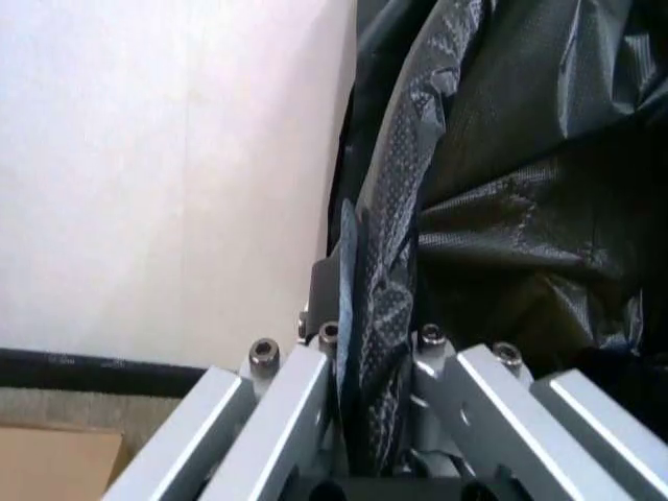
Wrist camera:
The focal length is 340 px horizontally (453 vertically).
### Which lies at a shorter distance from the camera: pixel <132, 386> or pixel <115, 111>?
pixel <115, 111>

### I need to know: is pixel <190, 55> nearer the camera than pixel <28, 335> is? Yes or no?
yes

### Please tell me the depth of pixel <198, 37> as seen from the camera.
12.6in

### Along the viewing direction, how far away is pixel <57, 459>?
14.6in

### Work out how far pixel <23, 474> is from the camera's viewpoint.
14.0in

